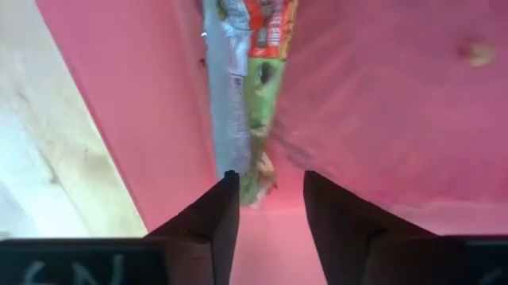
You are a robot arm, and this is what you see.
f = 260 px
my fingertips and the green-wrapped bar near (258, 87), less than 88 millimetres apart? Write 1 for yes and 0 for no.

1

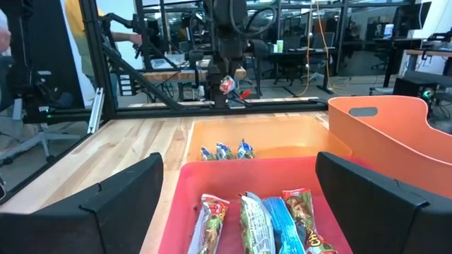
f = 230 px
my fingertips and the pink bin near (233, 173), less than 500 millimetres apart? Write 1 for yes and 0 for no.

1

